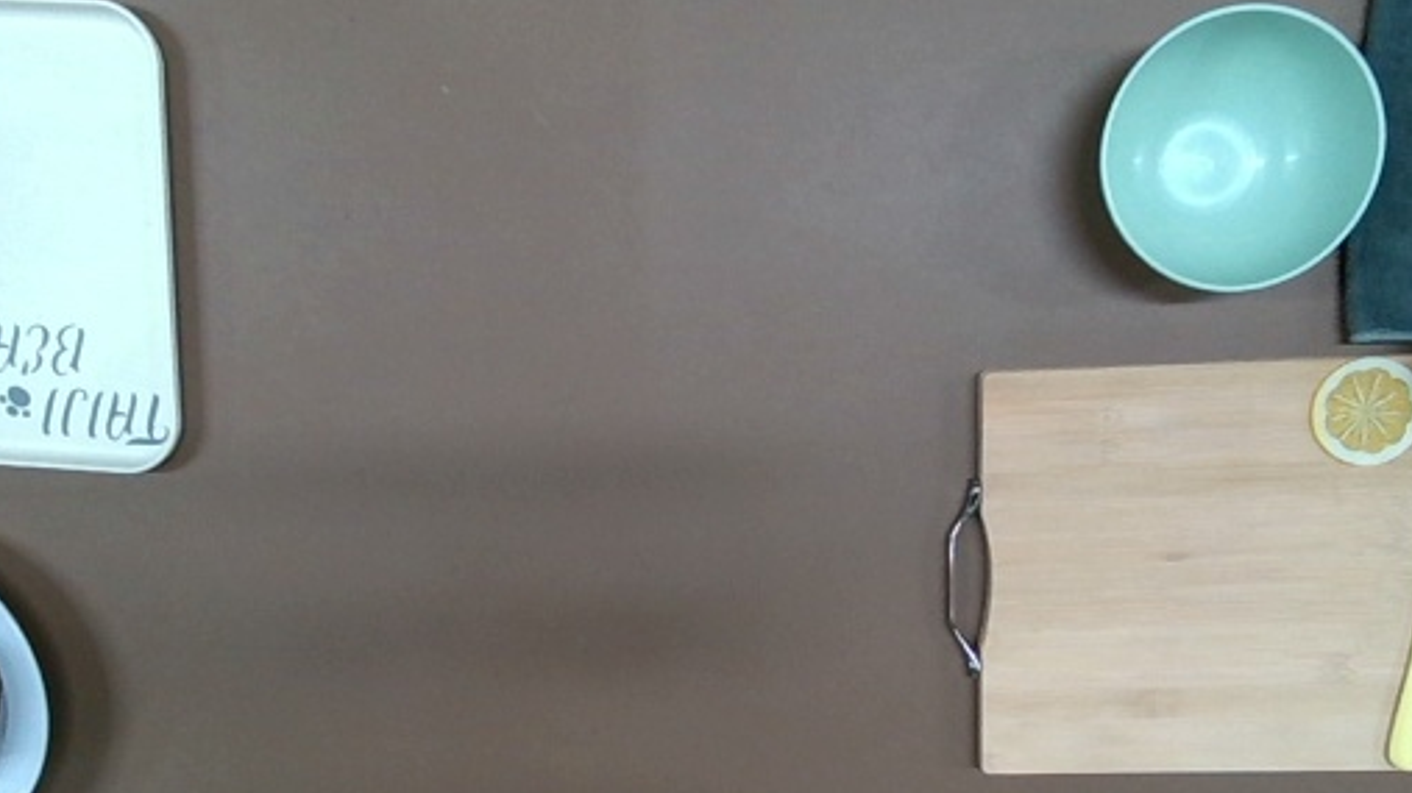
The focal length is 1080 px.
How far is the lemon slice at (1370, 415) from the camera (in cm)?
58.1
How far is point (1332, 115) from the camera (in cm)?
52.8
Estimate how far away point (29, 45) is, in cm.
60.3
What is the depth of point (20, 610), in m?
0.68
